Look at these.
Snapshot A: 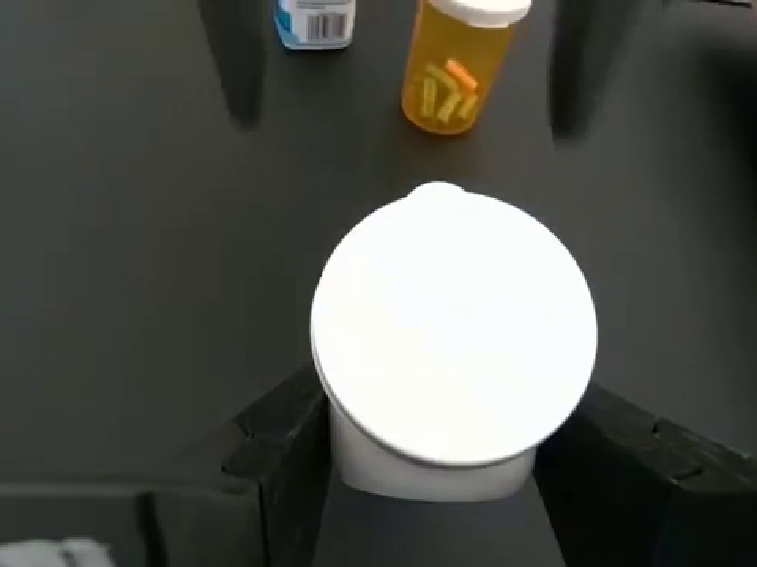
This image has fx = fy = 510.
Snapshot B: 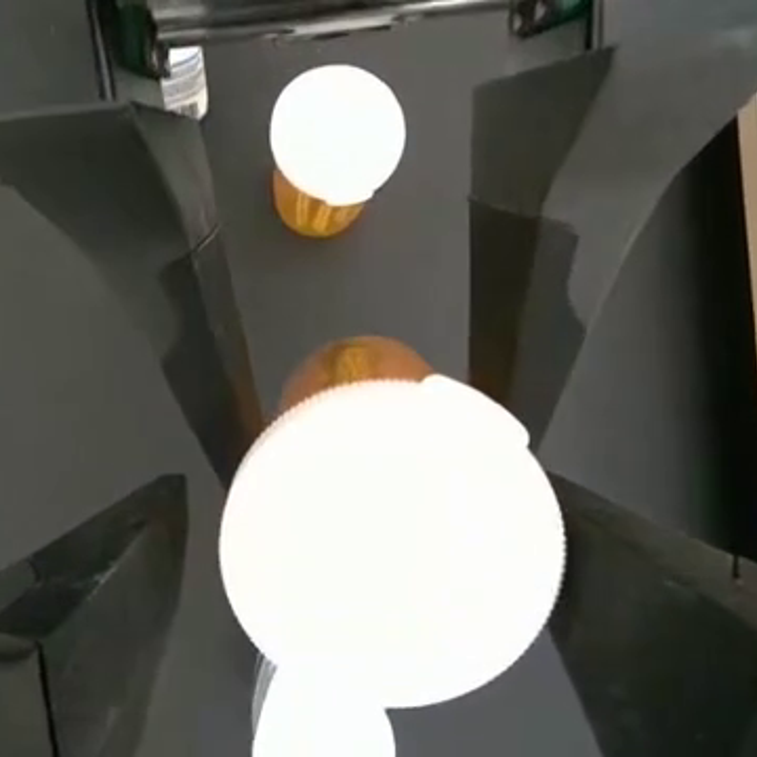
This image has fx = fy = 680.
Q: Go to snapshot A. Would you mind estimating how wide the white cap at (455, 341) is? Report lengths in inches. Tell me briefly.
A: Best guess: 1.6 inches.
